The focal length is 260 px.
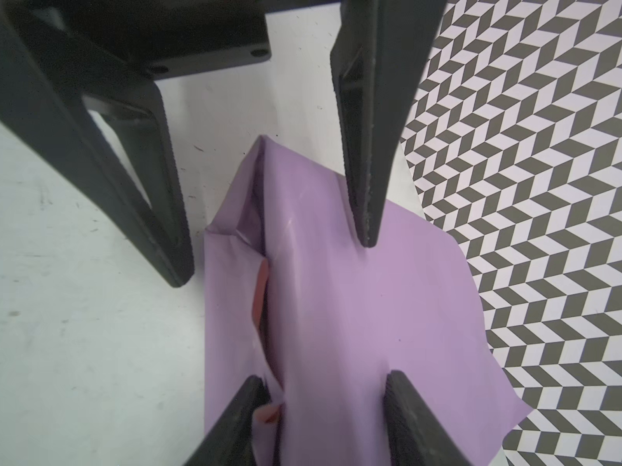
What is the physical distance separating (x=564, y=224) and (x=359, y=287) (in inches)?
17.87

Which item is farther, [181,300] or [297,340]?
[181,300]

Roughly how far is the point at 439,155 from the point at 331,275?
51.2cm

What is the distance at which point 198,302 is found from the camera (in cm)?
14.1

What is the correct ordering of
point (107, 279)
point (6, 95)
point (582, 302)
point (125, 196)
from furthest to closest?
point (582, 302), point (107, 279), point (125, 196), point (6, 95)

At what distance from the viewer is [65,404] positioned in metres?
0.093

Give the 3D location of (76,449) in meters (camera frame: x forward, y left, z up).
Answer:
(0.092, 0.088, -0.075)

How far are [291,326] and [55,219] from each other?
0.372 ft

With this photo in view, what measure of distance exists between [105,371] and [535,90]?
0.584m

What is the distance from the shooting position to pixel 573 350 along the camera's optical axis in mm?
396

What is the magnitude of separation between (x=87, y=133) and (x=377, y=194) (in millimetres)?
83

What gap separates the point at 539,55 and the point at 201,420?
58.5 cm

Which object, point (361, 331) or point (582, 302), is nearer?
point (361, 331)

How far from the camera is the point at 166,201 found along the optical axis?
10.2cm

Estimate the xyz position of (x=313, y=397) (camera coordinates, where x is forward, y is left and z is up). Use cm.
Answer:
(7.9, -0.1, -4.6)

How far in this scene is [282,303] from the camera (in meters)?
0.085

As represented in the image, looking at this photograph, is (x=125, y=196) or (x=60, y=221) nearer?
(x=125, y=196)

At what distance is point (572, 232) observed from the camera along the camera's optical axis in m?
0.393

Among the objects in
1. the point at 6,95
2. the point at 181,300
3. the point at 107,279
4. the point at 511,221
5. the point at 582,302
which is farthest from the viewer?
the point at 511,221

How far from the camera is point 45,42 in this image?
0.055 m

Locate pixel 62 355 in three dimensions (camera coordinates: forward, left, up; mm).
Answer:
(96, 98, -45)

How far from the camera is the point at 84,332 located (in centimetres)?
10.3

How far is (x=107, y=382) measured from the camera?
10.4 cm
